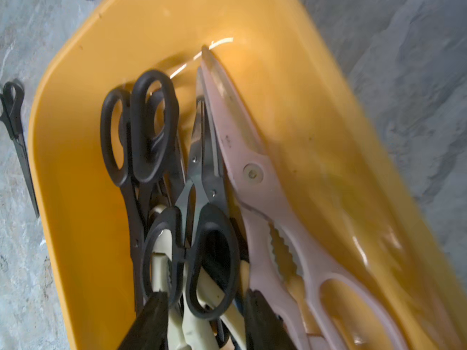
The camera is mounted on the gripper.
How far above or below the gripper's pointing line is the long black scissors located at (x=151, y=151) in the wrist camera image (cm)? That's 3 centimeters up, gripper frame.
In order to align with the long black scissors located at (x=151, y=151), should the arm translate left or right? Left!
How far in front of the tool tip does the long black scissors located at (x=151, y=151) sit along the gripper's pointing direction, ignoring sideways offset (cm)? Roughly 8 centimeters ahead of the tips.
